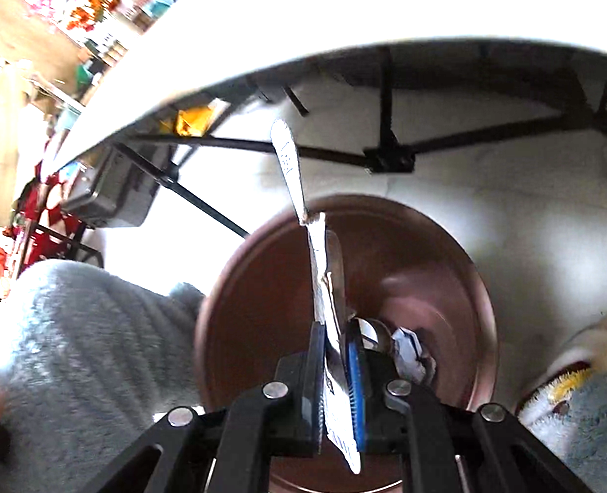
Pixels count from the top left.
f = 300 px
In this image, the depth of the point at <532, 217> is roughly 45.3 cm.
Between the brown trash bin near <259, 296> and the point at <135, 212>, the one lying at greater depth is the point at <135, 212>.
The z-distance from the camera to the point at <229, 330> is 29.9 cm.
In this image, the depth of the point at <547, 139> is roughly 47.2 cm.
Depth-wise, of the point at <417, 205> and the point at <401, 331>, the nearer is the point at <401, 331>.
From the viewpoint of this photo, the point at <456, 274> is 19.3 cm away.
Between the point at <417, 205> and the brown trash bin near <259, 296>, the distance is 40.6 cm.
